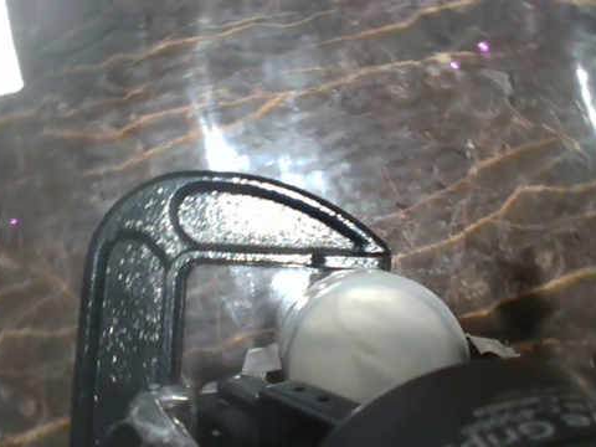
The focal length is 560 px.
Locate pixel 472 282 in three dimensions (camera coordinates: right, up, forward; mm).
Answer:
(84, -29, 277)

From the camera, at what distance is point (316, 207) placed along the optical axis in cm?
25.9

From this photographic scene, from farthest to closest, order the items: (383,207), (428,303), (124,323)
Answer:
(383,207), (124,323), (428,303)

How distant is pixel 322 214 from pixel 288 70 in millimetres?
76

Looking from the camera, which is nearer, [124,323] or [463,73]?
[124,323]

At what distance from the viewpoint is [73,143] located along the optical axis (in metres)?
0.270

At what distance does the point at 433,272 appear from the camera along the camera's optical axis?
0.908ft

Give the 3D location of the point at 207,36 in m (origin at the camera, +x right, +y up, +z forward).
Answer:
(-0.045, 0.092, 0.277)

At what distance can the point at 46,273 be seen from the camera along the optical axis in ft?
0.872

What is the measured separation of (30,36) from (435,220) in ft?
0.716

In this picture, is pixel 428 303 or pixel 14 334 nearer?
pixel 428 303

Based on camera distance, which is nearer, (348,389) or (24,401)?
(348,389)

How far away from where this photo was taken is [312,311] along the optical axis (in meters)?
0.211

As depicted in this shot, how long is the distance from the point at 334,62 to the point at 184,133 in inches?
3.22

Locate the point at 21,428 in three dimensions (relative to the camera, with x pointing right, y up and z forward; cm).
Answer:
(-13.1, -9.8, 26.1)

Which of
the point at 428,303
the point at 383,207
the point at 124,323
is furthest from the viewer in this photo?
the point at 383,207

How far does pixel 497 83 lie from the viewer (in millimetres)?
283

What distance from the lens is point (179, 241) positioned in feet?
0.840

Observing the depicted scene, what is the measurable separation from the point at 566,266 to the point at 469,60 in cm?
11.1

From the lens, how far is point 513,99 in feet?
0.929

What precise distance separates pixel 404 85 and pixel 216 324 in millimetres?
149

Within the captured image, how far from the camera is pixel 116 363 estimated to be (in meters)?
0.253

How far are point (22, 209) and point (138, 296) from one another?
73 mm
